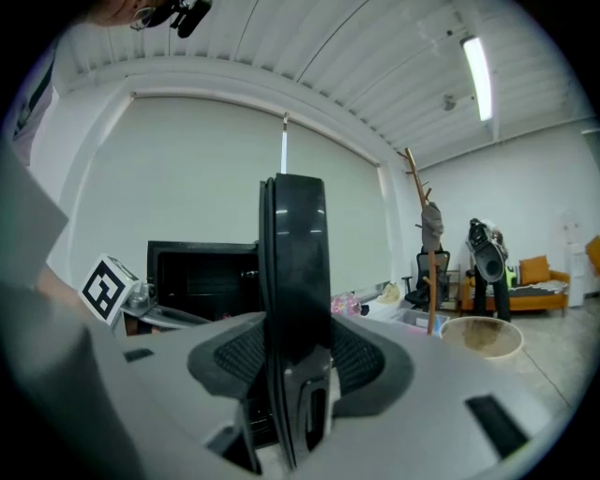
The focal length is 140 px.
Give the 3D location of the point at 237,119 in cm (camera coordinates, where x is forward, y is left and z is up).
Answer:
(103.1, 61.1, 118.1)

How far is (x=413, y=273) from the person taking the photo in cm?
200.9

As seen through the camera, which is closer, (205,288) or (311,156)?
(205,288)

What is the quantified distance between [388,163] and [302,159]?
170.7 centimetres

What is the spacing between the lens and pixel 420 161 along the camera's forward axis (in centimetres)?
221.4

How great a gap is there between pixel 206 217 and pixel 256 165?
60.0cm

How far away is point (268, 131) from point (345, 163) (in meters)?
1.053

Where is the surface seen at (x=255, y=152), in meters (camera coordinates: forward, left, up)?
(1.104, 0.411, 0.808)

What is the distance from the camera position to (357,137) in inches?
65.62

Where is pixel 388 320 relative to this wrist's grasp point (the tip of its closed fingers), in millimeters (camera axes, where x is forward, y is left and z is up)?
(1255, -1010, -840)

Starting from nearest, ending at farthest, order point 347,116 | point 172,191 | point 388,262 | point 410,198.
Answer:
point 172,191
point 347,116
point 388,262
point 410,198

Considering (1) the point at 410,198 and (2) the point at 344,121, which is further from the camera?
(1) the point at 410,198

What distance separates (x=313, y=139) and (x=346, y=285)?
5.722 feet

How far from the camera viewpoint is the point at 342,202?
157.1 cm

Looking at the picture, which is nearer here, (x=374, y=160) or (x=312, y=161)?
(x=312, y=161)

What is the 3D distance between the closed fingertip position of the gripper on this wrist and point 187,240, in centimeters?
104.0

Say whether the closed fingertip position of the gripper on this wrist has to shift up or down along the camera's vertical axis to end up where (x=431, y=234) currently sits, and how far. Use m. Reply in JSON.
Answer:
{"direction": "up", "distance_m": 0.096}

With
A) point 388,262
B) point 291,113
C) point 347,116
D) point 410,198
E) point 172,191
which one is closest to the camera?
point 172,191

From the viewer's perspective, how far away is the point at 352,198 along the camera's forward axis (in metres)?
1.667

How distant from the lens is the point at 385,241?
198.1cm

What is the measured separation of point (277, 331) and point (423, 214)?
0.920m

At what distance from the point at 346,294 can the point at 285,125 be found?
6.222ft

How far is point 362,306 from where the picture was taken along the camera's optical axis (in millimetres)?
1322

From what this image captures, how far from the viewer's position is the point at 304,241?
0.331 feet

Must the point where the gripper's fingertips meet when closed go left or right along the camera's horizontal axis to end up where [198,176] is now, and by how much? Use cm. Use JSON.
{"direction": "left", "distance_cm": 75.9}

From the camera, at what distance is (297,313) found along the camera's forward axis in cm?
9.7

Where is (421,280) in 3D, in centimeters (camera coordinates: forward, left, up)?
(172.1, -180.7, -57.4)
